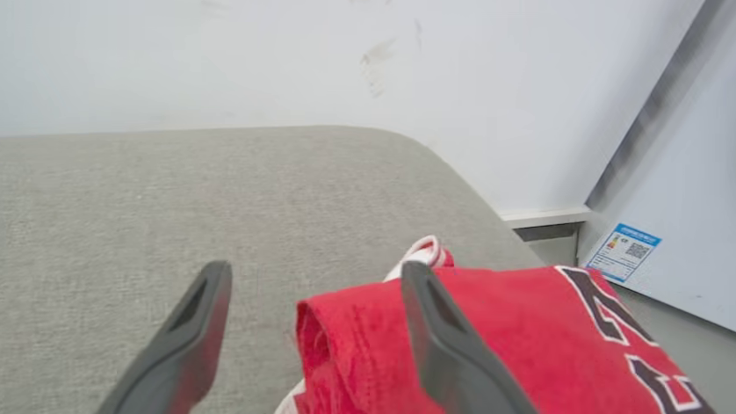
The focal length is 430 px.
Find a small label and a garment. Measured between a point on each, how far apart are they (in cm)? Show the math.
Small label: at (623, 250), depth ≈ 76.2 cm
Garment: at (542, 360), depth ≈ 16.5 cm
Offset across the image ≈ 47.6 cm
Depth offset = 76.2 - 16.5 = 59.7 cm
Straight-line distance = √(offset across the image² + depth offset²) = √(47.6² + 59.7²) = 76.4 cm
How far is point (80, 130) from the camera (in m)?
0.511
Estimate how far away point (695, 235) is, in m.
0.687
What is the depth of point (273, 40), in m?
0.505
